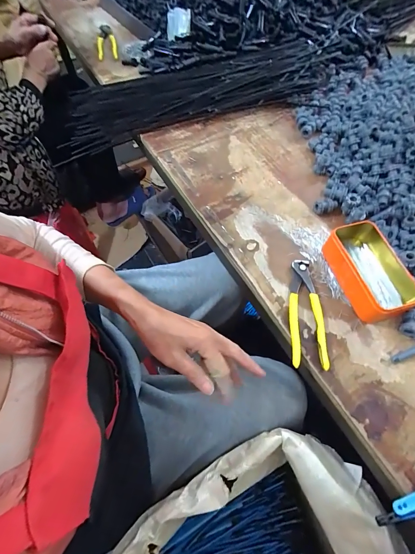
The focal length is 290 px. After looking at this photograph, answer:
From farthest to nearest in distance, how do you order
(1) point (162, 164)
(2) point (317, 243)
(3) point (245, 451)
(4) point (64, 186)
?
1. (4) point (64, 186)
2. (1) point (162, 164)
3. (2) point (317, 243)
4. (3) point (245, 451)

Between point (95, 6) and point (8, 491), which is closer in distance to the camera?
point (8, 491)

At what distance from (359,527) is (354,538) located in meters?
0.02

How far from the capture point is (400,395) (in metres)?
0.37

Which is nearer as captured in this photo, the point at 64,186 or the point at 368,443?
the point at 368,443

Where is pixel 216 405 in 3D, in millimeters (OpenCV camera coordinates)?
(13, 191, 429)

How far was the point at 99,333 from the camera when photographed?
489 millimetres

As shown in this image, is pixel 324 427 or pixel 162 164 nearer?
pixel 324 427

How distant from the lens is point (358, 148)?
21.70 inches

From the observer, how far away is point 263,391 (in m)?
0.43

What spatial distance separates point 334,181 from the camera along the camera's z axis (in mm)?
532

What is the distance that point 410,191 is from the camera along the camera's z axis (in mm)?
471

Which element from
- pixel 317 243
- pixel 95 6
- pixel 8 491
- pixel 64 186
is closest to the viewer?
pixel 8 491

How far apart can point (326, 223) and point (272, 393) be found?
305mm

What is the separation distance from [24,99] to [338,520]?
1009mm

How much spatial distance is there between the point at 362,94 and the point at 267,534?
3.115ft

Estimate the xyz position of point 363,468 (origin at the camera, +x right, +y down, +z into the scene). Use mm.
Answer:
(211, 259, 390)

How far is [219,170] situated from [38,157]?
1.820 ft

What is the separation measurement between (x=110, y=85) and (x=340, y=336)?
74.4 cm

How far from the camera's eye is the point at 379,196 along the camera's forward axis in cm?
49.6

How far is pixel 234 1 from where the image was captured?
29.72 inches

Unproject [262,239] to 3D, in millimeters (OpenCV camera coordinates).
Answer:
(93, -64, 491)

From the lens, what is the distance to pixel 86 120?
0.63 meters
